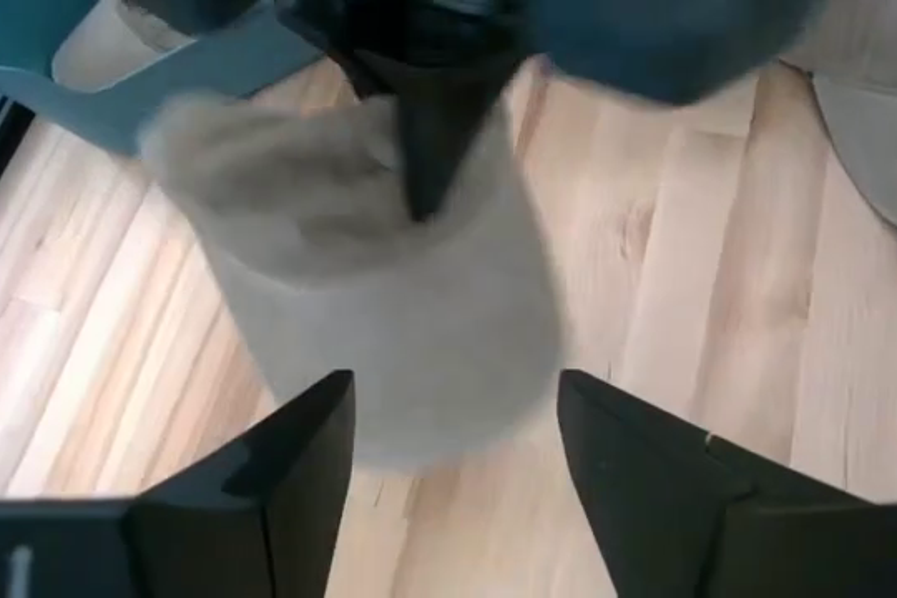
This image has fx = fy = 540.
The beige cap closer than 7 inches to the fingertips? No.
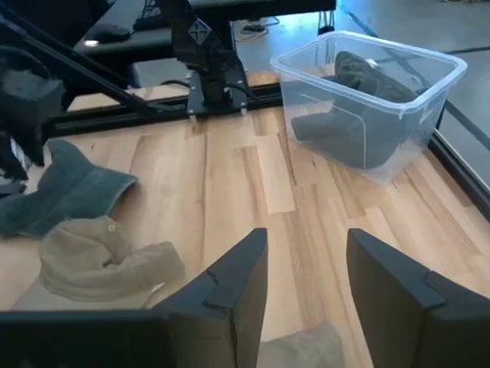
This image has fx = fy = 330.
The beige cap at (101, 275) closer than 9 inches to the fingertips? No.
